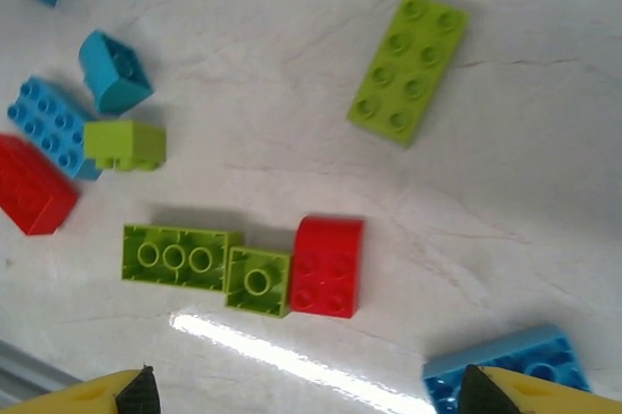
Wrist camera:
Panning a tight window horizontally from the red block seen at column 326, row 266 toward the long green brick seen at column 183, row 257: is that a pan to the right or left?

left

If this image had been mistakenly mirrored left-to-right, on which side of the long green brick seen at column 183, row 257 would the red block seen at column 326, row 266 appear, left or right?

left

